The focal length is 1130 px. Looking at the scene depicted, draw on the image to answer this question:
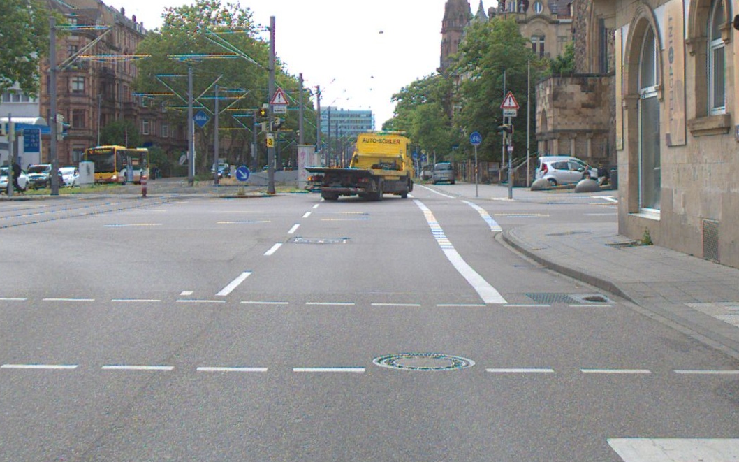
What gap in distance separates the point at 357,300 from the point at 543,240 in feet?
32.8

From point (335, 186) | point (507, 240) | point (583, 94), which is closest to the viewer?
point (507, 240)

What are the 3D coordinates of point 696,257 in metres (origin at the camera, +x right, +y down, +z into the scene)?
(4.74, 0.37, 16.34)

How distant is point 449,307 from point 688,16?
720cm

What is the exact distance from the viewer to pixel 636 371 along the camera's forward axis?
8.15m

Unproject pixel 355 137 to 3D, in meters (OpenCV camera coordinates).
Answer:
(-0.63, -3.86, 48.65)

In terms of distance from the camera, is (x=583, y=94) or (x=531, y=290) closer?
(x=531, y=290)

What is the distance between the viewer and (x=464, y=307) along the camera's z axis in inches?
471

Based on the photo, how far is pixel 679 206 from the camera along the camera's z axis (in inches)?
693

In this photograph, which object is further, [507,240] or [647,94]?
[507,240]

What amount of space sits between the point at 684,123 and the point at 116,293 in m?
9.15

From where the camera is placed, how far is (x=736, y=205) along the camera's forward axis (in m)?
14.9

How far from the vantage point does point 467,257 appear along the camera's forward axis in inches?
769

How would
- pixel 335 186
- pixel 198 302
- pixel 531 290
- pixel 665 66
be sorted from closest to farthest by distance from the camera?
pixel 198 302 < pixel 531 290 < pixel 665 66 < pixel 335 186

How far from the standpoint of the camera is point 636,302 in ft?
40.6

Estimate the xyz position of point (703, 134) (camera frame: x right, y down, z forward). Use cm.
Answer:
(486, -134, 1629)

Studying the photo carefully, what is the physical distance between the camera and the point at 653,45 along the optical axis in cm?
2036

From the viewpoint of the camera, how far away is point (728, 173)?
15197 millimetres

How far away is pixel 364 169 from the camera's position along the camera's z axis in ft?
136

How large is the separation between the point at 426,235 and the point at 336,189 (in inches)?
693

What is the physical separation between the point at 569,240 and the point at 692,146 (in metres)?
4.76

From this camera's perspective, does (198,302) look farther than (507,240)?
No

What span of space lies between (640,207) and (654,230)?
1930mm
